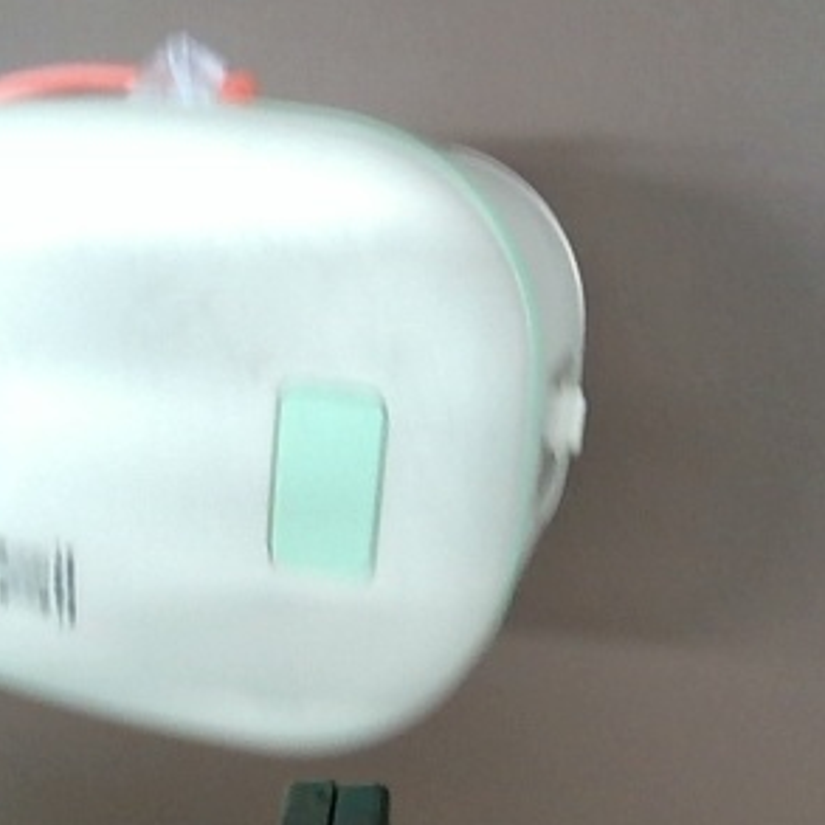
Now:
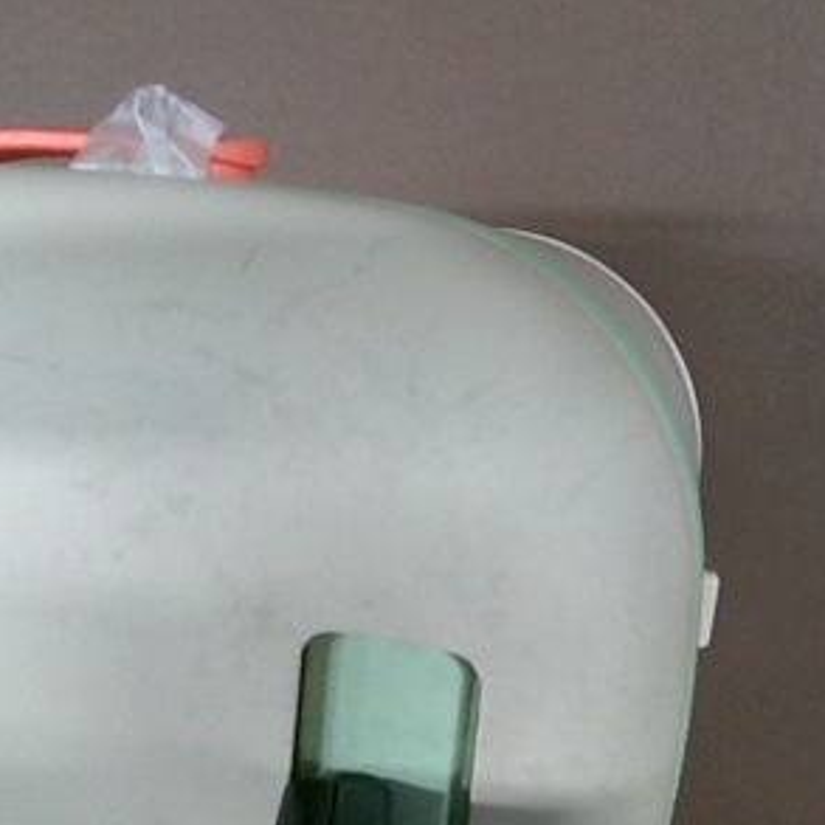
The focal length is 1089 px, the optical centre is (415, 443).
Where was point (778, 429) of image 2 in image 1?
[652, 304]
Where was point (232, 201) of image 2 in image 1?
[232, 113]
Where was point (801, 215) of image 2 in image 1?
[666, 138]
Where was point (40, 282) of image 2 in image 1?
[116, 162]
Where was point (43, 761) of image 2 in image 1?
[117, 471]
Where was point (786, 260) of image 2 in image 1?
[656, 173]
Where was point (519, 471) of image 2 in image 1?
[409, 271]
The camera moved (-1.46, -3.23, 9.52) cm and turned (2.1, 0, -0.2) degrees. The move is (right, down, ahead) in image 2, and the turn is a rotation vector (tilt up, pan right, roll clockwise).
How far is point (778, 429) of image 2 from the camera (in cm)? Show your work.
In image 1: (652, 304)
Lens distortion: small
With the camera's turn undone = (652, 304) rotated by (-2.1, 0, 0.2) degrees = (651, 345)
Shift in x = 651 − 778 = -127 px
Pixels from centre = 651 − 415 = 236 px
Depth = (focal length × move right − pixels from centre × move ahead) / shift = (1089 × (-1.46) − 236 × 9.52) / (-127) = (-1589.94 − 2246.72) / (-127) = -3836.66 / (-127) = 30.2 cm
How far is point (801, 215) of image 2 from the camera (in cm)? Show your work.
In image 1: (666, 138)
Lens distortion: small
With the camera's turn undone = (666, 138) rotated by (-2.1, 0, 0.2) degrees = (665, 181)
Shift in x = 665 − 801 = -136 px
Pixels from centre = 665 − 415 = 250 px
Depth = (focal length × move right − pixels from centre × move ahead) / shift = (1089 × (-1.46) − 250 × 9.52) / (-136) = (-1589.94 − 2380) / (-136) = -3969.94 / (-136) = 29.2 cm
